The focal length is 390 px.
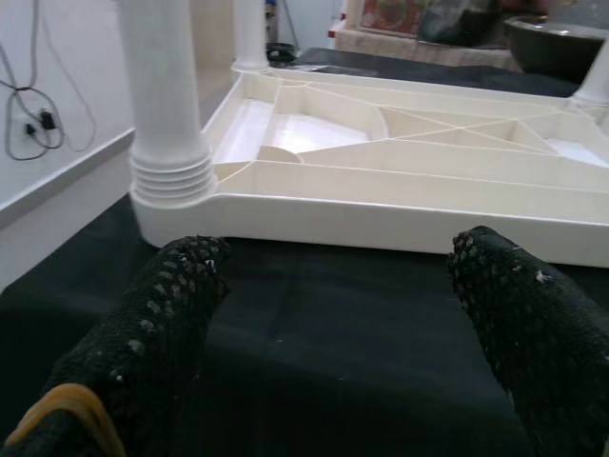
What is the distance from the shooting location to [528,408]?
7.0 centimetres

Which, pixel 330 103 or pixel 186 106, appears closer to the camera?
pixel 186 106

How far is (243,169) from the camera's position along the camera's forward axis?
0.817 feet

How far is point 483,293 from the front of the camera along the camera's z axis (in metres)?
0.085

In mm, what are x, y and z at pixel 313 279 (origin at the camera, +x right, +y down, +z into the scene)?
(5, 31, 214)

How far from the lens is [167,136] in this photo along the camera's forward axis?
0.205m

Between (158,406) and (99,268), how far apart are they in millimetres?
179

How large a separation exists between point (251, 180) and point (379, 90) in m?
0.249

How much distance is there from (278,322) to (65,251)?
13.8 centimetres

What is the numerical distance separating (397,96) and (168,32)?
1.005ft

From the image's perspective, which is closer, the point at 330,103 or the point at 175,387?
the point at 175,387

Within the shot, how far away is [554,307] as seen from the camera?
0.221ft

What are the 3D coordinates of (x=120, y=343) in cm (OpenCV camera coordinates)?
(-2.9, 1.9, 6.1)

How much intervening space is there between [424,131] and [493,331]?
0.309 metres

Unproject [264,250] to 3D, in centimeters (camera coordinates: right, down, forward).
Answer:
(-2.5, 1.7, 22.9)

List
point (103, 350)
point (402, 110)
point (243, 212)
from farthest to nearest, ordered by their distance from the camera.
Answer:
point (402, 110)
point (243, 212)
point (103, 350)

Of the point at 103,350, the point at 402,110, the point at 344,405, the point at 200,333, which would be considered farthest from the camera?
the point at 402,110

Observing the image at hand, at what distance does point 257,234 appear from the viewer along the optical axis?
23.2cm

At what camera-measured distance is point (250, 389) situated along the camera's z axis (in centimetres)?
16.7

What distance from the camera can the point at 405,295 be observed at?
0.688ft

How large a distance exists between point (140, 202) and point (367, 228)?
13.2cm

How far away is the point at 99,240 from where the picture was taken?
0.235m

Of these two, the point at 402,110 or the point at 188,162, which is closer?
the point at 188,162
